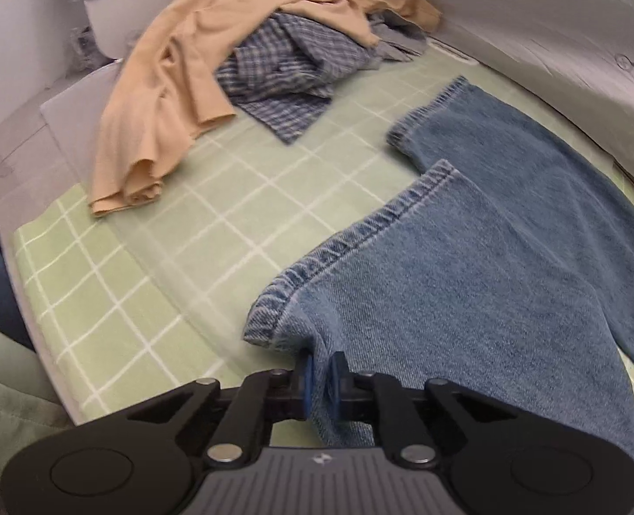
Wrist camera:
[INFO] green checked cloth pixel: (155, 295)
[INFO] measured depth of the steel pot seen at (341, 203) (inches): no steel pot in view
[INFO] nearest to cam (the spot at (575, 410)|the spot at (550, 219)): spot at (575, 410)
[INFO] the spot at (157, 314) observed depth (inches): 7.1
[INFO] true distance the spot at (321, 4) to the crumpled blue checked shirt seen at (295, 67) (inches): 5.3
